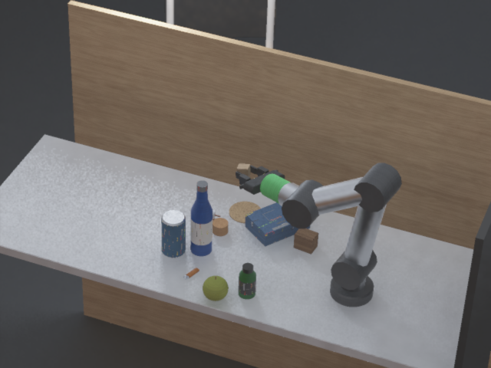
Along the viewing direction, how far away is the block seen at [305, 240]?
about 4.05 m

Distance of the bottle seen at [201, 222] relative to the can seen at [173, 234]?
about 0.08 m

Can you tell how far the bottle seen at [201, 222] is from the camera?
about 3.98 m

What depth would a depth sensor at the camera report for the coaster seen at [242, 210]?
about 4.21 m

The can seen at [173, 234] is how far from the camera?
about 3.98 m

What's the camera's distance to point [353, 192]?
about 3.68 m

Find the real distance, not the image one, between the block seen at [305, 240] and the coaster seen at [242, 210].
about 0.25 m

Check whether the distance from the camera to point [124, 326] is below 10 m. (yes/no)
yes

